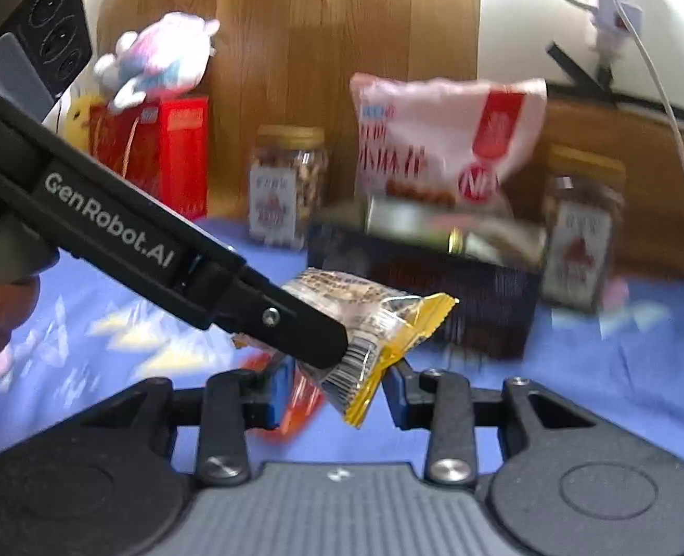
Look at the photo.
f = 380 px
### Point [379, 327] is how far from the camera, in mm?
124 mm

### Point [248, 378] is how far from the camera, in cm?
9.5 cm

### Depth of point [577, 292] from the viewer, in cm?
35.0 cm

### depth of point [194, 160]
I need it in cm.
54.1 cm

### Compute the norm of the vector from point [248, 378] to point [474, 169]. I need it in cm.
35.7 cm

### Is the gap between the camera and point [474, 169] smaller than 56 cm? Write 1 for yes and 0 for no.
1

